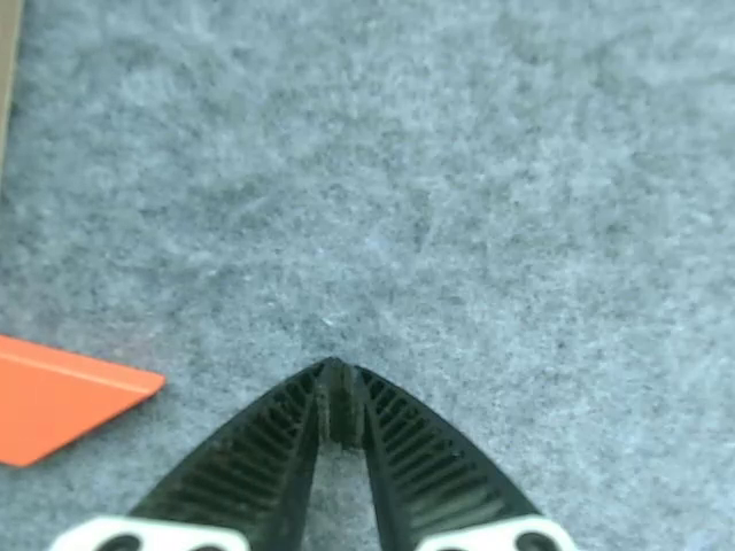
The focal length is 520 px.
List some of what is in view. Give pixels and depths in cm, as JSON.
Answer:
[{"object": "orange parallelogram", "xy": [57, 396], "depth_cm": 10.8}]

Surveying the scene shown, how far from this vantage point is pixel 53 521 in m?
0.12

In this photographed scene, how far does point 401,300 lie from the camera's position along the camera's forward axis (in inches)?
4.48

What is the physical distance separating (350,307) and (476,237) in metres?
0.03

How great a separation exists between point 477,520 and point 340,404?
42 mm

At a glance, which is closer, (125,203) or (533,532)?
(533,532)

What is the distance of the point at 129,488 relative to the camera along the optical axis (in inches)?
4.81

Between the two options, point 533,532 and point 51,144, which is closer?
point 533,532

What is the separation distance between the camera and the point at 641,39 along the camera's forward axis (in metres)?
0.10

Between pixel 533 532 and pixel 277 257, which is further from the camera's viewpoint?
pixel 277 257

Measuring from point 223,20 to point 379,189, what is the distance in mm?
45

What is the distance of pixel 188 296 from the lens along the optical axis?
0.11m

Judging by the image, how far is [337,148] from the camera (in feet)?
0.35

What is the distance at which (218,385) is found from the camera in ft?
0.39

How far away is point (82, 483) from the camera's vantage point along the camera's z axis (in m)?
0.12

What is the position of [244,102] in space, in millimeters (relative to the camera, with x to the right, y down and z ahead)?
(-28, -35, 106)

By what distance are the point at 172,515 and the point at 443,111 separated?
87mm

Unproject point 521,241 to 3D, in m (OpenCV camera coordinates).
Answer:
(0.030, -0.007, 0.111)
